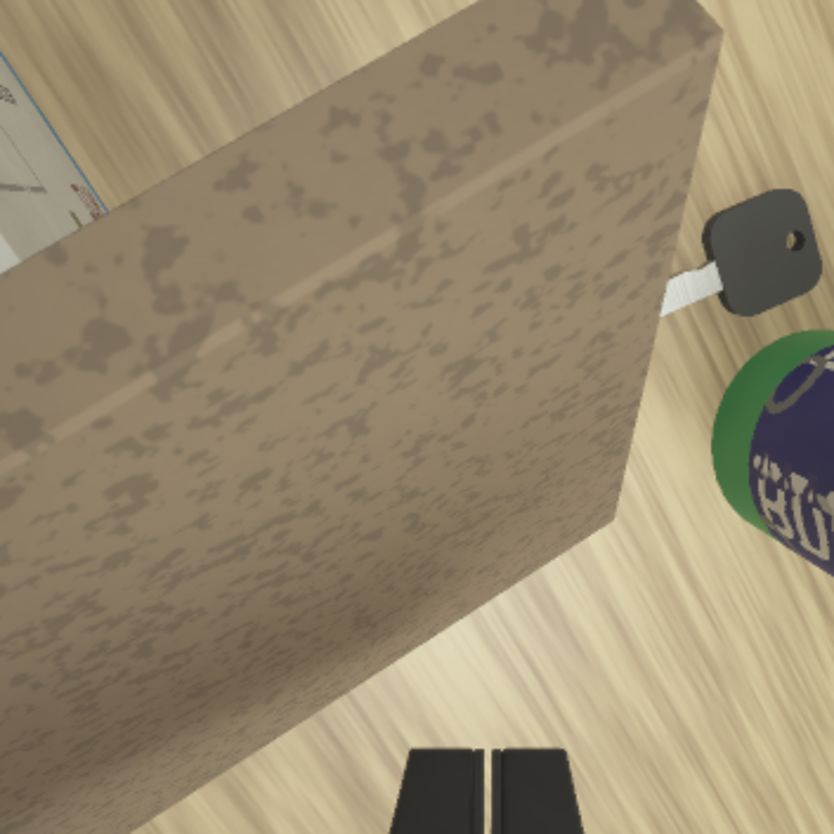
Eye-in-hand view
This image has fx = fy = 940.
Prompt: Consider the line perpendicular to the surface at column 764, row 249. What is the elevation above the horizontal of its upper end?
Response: approximately 90 degrees

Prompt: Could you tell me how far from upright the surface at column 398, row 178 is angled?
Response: approximately 55 degrees

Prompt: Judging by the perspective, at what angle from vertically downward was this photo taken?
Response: approximately 16 degrees

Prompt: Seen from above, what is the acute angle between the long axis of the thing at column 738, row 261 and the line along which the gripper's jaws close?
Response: approximately 21 degrees

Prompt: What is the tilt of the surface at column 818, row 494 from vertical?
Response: approximately 0 degrees

